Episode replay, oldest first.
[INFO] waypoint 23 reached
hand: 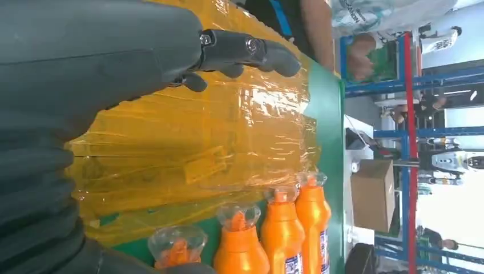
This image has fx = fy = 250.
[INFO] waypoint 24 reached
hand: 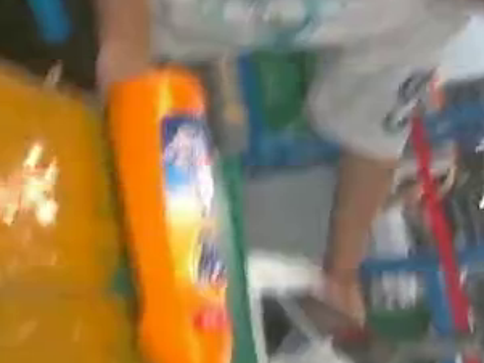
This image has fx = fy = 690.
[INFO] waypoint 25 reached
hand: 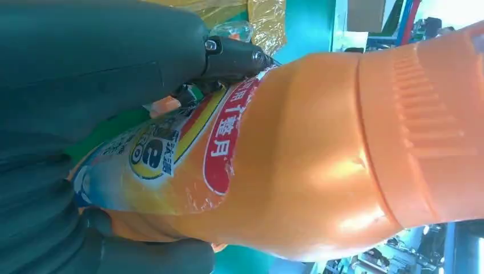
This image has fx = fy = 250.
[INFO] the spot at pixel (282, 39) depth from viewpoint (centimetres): 50.9
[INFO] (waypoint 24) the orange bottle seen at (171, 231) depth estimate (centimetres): 53.2
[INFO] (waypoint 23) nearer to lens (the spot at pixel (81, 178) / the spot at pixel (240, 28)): spot at pixel (81, 178)
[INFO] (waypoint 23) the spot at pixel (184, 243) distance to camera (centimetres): 26.4
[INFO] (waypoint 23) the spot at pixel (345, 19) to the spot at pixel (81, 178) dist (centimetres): 96.0
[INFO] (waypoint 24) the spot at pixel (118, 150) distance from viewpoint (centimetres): 56.8
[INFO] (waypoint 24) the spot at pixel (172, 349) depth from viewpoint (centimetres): 53.6
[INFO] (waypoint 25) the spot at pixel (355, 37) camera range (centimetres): 97.6
